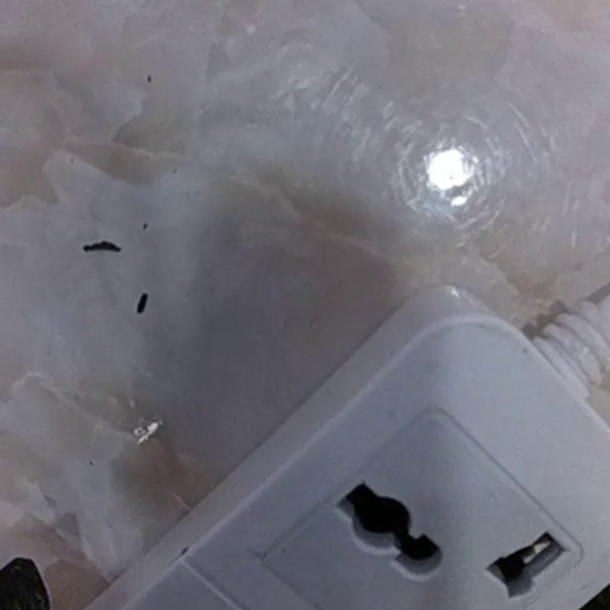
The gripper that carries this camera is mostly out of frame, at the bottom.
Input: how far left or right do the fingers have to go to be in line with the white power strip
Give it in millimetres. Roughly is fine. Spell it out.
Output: Nineteen millimetres right
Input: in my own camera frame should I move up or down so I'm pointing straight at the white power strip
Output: Up
